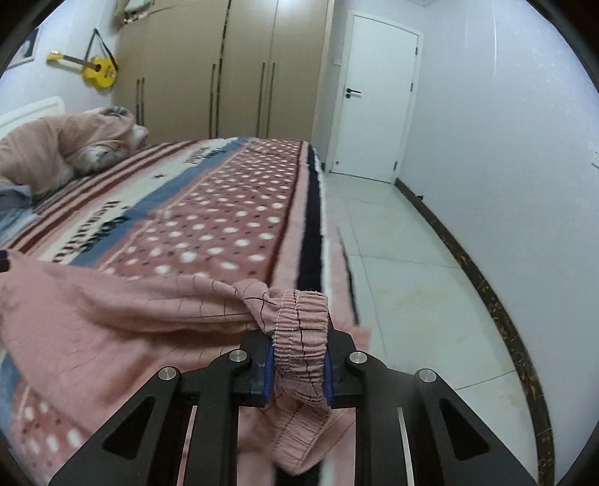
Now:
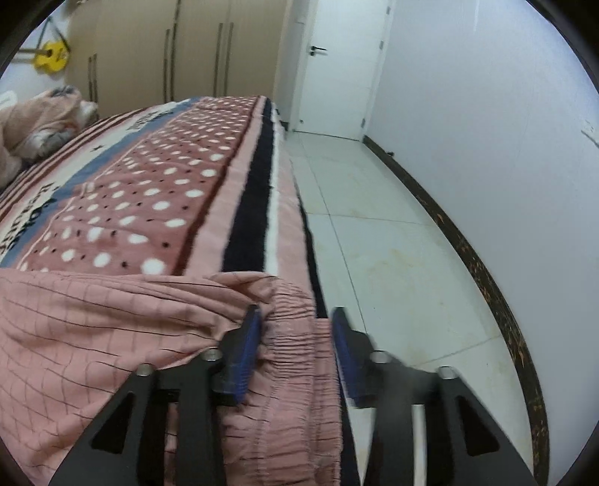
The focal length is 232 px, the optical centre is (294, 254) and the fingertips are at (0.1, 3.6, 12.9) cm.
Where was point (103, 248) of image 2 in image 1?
[199, 269]
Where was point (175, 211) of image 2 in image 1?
[254, 249]
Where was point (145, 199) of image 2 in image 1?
[226, 236]
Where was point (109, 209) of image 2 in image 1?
[194, 238]
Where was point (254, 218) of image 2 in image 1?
[311, 259]
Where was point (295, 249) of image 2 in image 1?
[341, 284]
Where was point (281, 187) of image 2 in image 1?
[329, 235]
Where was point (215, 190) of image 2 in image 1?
[281, 235]
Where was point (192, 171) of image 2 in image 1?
[260, 216]
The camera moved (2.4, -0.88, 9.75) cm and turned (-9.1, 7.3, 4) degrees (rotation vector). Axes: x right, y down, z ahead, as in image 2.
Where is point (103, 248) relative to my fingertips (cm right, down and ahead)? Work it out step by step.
Match in image 1: (199, 269)
Lens distortion: too large to triangulate
Estimated depth: about 15.9 cm
Right of the camera: about -17.6 cm
Down from the camera: about -0.5 cm
From the fingertips = (right, down, depth) - fingertips = (-17.6, -0.5, 15.9) - (0.1, 3.6, 12.9) = (-17.7, -4.1, 3.0) cm
Is that point where the fingertips would close? no
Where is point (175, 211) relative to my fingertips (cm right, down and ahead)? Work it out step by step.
Match in image 1: (254, 249)
Lens distortion: too large to triangulate
Estimated depth: about 21.1 cm
Right of the camera: about -12.2 cm
Down from the camera: about -4.4 cm
From the fingertips = (right, down, depth) - fingertips = (-12.2, -4.4, 21.1) - (0.1, 3.6, 12.9) = (-12.3, -8.0, 8.2) cm
Is that point where the fingertips would close? no
